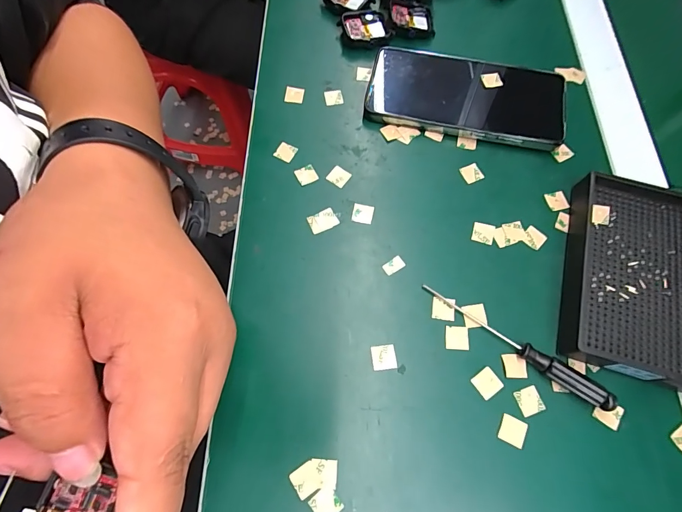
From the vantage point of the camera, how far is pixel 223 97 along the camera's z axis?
2.675ft

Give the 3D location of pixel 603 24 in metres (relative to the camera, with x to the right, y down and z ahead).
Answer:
(0.298, -0.263, 0.417)

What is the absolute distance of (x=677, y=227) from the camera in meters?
0.27

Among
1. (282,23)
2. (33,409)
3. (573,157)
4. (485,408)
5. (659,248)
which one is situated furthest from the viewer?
(282,23)

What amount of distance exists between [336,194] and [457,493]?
213 mm

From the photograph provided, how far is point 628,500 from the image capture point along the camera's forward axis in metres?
0.22

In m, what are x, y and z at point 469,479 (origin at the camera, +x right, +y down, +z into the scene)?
(0.077, 0.133, 0.219)

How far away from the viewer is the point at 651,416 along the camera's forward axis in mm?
233

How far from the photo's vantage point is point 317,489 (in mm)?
216

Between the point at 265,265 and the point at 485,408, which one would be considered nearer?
the point at 485,408

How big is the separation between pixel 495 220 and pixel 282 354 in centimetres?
18.5

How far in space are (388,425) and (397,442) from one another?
0.42 inches

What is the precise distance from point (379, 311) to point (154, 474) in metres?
0.17

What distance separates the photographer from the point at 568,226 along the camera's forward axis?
0.28 metres

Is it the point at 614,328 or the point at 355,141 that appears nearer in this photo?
the point at 614,328

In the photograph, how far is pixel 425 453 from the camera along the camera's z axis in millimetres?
224

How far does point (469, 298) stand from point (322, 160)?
15.6 centimetres

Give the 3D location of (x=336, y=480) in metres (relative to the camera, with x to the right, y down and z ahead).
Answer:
(-0.002, 0.133, 0.218)

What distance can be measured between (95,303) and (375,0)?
0.38 meters

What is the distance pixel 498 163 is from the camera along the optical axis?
0.30m

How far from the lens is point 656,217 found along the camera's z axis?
0.877 ft

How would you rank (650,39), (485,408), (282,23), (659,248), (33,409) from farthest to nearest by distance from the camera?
1. (650,39)
2. (282,23)
3. (659,248)
4. (485,408)
5. (33,409)
